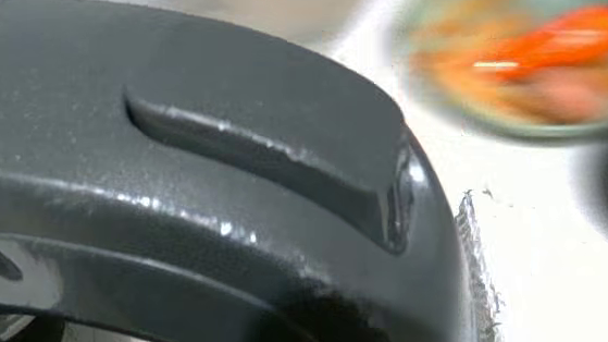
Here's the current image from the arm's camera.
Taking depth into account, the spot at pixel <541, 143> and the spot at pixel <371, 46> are 16.0 centimeters apart.
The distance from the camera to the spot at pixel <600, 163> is 51.8 centimeters.
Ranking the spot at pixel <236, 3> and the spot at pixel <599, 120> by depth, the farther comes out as the spot at pixel <236, 3>.
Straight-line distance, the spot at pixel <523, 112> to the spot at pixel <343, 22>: 17.8 centimeters.
